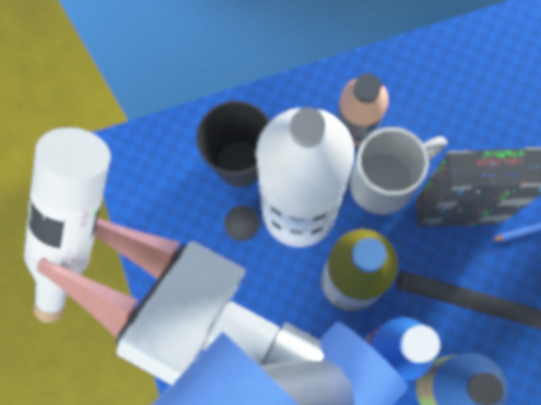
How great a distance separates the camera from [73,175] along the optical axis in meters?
0.609

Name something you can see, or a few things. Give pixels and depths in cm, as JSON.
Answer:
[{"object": "bottle", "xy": [303, 173], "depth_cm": 65.9}]

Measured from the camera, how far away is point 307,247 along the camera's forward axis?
0.910 m

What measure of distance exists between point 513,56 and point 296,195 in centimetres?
43.7

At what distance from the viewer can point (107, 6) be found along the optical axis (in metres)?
1.252

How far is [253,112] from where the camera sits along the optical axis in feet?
2.800

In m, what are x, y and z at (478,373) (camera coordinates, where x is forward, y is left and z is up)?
(0.697, -0.189, -0.156)

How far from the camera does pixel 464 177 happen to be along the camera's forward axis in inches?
28.85

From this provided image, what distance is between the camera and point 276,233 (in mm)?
881

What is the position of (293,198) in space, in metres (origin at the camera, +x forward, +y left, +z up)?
(0.687, -0.020, 0.003)

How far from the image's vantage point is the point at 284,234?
2.834 feet

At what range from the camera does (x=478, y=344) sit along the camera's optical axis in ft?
2.890
